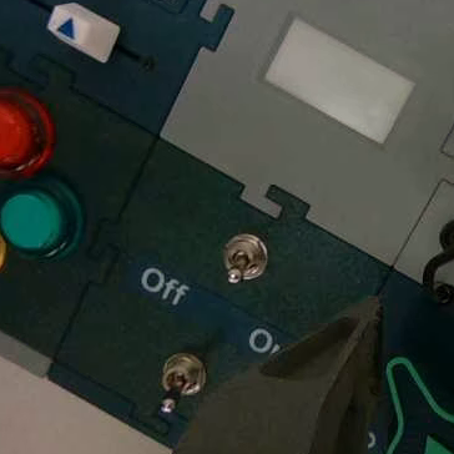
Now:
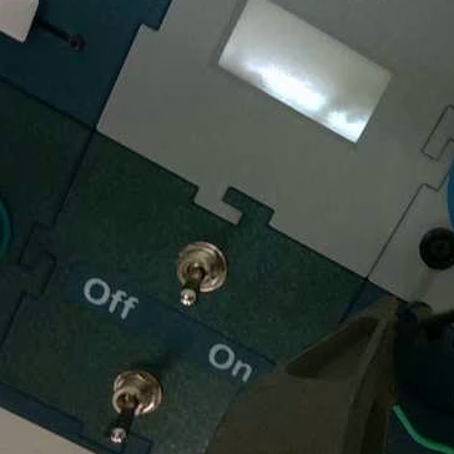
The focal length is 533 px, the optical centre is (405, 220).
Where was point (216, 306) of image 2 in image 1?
[257, 293]
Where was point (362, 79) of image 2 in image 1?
[387, 88]
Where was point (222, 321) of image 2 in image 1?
[262, 307]
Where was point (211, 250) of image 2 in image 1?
[254, 241]
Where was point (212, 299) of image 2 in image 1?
[254, 287]
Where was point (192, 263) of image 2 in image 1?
[238, 252]
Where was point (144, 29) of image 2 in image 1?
[203, 50]
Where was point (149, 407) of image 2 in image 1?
[193, 388]
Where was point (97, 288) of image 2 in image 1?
[154, 277]
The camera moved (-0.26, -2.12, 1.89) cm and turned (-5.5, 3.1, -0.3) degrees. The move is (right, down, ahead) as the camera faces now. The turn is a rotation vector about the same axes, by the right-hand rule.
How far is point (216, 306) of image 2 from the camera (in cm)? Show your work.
Same point in image 1: (257, 293)
Lens distortion: small
Corrected for the turn = (257, 293) rotated by (5.5, -3.1, 0.3) degrees = (227, 241)
Disparity in y = 241 − 306 = -65 px
Pixels from centre = 241 − 220 = 21 px
Depth = (focal length × move down − pixels from centre × move ahead) ÷ disparity = (533 × (-2.12) − 21 × 1.89) ÷ (-65) = (-1129.96 − 39.69) ÷ (-65) = -1169.65 ÷ (-65) = 18.0 cm
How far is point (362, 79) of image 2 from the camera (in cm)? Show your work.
Same point in image 1: (387, 88)
Lens distortion: small
Corrected for the turn = (387, 88) rotated by (5.5, -3.1, 0.3) degrees = (358, 31)
Disparity in y = 31 − 79 = -48 px
Pixels from centre = 31 − 220 = -189 px
Depth = (focal length × move down − pixels from centre × move ahead) ÷ disparity = (533 × (-2.12) − (-189) × 1.89) ÷ (-48) = (-1129.96 − (-357.21)) ÷ (-48) = -772.75 ÷ (-48) = 16.1 cm
